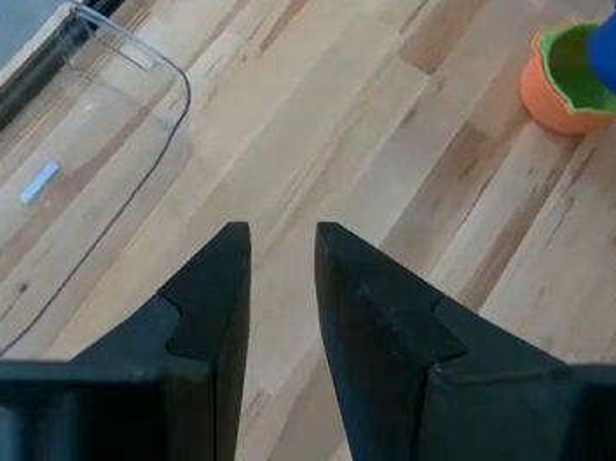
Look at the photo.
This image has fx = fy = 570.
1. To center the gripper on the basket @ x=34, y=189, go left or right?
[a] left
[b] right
[a]
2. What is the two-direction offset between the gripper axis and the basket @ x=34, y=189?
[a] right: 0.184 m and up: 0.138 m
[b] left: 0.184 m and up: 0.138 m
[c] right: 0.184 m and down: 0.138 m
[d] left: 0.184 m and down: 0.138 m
[d]
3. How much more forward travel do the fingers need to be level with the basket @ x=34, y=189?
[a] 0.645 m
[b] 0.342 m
[b]
